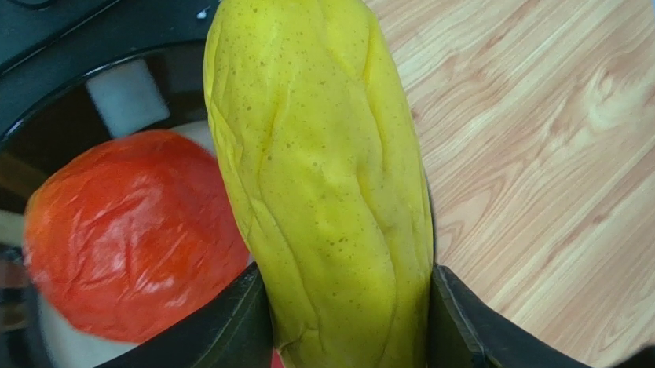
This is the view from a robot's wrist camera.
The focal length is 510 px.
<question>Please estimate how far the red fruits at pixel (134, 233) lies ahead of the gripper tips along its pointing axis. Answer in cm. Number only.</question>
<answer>1.5</answer>
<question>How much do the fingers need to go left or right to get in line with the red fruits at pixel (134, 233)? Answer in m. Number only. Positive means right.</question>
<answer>-0.065</answer>
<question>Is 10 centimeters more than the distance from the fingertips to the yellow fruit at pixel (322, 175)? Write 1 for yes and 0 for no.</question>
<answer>1</answer>
